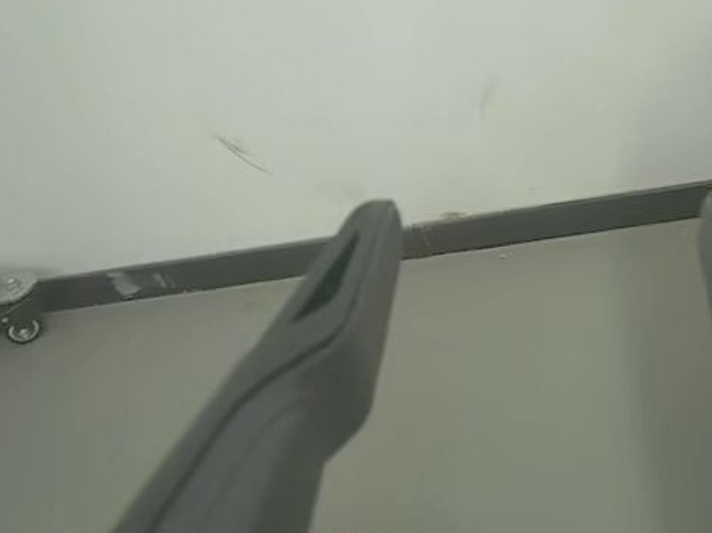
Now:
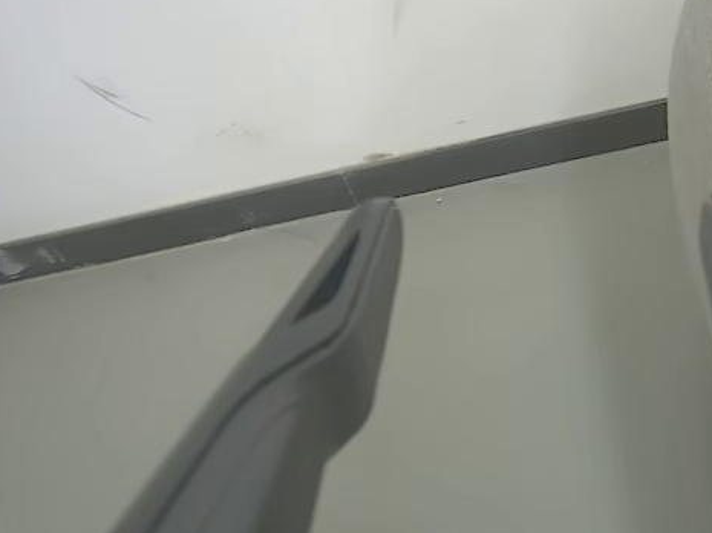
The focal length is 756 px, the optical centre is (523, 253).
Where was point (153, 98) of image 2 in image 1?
[271, 155]
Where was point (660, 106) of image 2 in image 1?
[703, 188]
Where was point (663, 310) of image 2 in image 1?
[698, 364]
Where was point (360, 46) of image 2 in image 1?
[450, 123]
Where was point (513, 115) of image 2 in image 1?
[575, 186]
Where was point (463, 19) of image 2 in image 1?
[539, 105]
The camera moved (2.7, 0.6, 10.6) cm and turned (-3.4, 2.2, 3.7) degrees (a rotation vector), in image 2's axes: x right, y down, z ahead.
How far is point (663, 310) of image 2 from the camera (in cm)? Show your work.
Same point in image 1: (698, 364)
Lens distortion: small
Without the rotation = (698, 364) rotated by (3.4, -2.2, -3.7) degrees = (672, 307)
Parallax in x = 672 - 663 = 9 px, too small to triangulate
Estimated depth: about 61.0 cm
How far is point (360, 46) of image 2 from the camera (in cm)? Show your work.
Same point in image 1: (450, 123)
Lens distortion: small
Without the rotation = (450, 123) rotated by (3.4, -2.2, -3.7) degrees = (410, 82)
Parallax in x = 410 - 360 = 50 px
Pixels from centre = 410 - 523 = -113 px
Depth = (focal length * move right - pixels from centre * move ahead) / parallax = (756 * 2.7 - (-113) * 10.6) / 50 = (2041.2 - (-1197.8)) / 50 = 3239 / 50 = 64.8 cm
